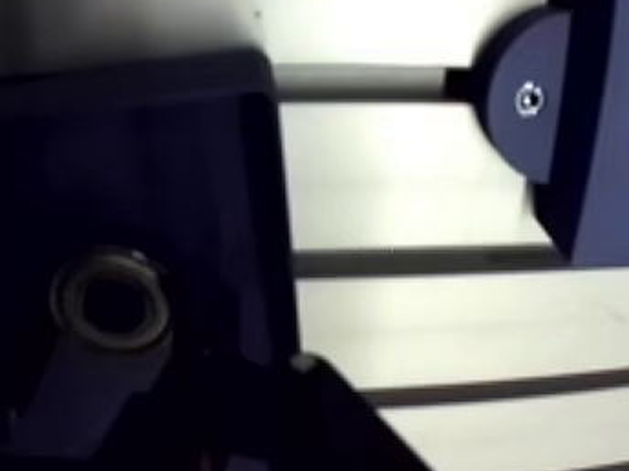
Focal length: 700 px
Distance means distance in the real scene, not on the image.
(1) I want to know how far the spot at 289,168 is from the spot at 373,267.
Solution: Estimated: 3.9 centimeters.
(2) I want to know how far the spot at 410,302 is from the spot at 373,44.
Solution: Estimated: 7.5 centimeters.
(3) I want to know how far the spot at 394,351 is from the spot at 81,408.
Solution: Estimated: 9.4 centimeters.
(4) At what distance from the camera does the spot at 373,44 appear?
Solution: About 16.0 centimeters.
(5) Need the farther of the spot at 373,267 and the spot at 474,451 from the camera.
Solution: That's the spot at 474,451.
